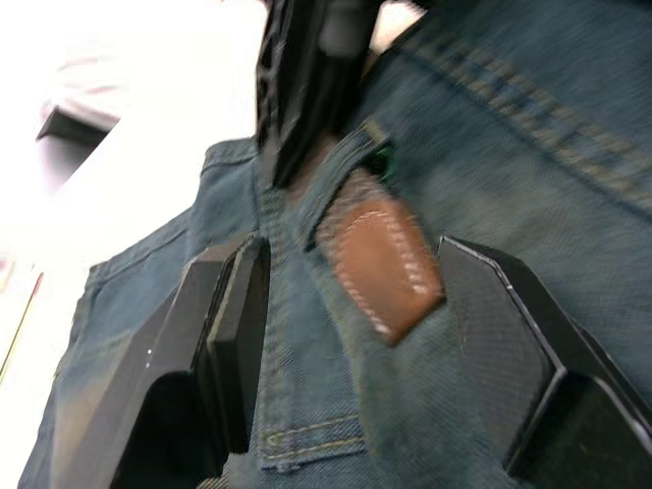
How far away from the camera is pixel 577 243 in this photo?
3.75 inches

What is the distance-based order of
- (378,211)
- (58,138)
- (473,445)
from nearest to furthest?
1. (473,445)
2. (378,211)
3. (58,138)

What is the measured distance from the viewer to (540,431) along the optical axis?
6.0cm

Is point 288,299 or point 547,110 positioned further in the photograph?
point 288,299

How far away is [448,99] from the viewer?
5.14 inches

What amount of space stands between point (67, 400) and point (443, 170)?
0.922ft

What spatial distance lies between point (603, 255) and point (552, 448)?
5.1 cm

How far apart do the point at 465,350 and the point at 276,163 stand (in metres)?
0.102

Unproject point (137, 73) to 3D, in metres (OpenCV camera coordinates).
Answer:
(-0.356, -0.326, 0.760)

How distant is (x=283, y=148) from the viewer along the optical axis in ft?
0.493

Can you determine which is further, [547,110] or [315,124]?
[315,124]

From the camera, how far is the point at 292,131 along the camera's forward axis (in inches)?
5.79

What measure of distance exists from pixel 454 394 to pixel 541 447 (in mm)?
32

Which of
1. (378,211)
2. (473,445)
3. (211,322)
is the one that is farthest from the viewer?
(378,211)

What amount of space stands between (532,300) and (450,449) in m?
0.045

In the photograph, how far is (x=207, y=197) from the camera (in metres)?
0.218

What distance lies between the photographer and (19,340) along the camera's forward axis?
0.407 m

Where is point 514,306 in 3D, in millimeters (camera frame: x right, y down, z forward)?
(31, 10, 65)

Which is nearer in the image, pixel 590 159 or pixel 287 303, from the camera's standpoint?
pixel 590 159

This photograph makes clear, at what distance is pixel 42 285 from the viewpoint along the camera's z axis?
0.456 meters

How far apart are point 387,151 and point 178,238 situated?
0.187 metres

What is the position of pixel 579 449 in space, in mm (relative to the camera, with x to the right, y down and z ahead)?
(37, 29, 56)

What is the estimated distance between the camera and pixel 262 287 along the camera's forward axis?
3.25 inches
